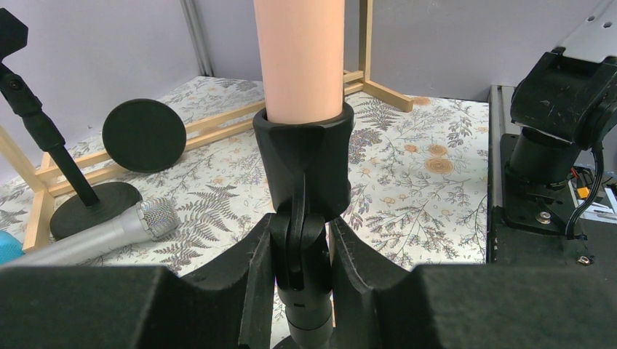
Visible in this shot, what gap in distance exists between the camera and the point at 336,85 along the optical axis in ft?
0.346

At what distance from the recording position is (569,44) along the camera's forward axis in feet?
1.019

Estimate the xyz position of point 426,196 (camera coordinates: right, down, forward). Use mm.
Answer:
(149, 24, 400)

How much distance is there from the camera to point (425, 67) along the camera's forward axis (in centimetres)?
67.2

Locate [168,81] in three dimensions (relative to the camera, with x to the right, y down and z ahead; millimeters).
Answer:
(-361, -245, 792)

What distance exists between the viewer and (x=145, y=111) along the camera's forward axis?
45.1cm

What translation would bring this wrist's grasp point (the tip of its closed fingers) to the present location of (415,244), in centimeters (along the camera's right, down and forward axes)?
(11.8, 5.4, 19.2)

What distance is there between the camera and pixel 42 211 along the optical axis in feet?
1.332

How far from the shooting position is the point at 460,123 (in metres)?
0.537

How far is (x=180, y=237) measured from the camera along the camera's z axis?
0.378 metres

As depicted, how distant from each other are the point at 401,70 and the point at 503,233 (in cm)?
46.3

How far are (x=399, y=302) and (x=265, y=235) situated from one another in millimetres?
73

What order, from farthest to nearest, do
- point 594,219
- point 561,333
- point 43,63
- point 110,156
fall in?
point 43,63, point 110,156, point 594,219, point 561,333

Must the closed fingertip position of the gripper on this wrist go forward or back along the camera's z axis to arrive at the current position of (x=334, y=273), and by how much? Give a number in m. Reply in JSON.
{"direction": "back", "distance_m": 0.037}

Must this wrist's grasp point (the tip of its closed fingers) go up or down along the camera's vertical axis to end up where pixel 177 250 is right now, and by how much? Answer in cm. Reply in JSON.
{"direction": "down", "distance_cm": 6.6}

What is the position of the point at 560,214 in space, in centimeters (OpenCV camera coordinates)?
(27.9, 4.1, 34.4)

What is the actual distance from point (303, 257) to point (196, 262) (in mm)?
269

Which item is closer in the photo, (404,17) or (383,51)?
(404,17)

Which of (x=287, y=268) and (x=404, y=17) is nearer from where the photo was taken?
(x=287, y=268)

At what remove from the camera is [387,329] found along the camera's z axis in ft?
0.168

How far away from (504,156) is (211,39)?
76.6 cm

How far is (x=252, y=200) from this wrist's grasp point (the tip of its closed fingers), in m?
0.281

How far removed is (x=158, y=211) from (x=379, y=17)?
1.859 ft

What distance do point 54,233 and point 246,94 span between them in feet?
1.504

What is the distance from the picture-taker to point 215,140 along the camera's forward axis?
55.1cm

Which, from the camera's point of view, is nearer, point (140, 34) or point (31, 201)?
point (31, 201)

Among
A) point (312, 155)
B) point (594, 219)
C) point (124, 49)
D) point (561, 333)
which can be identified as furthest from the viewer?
point (124, 49)
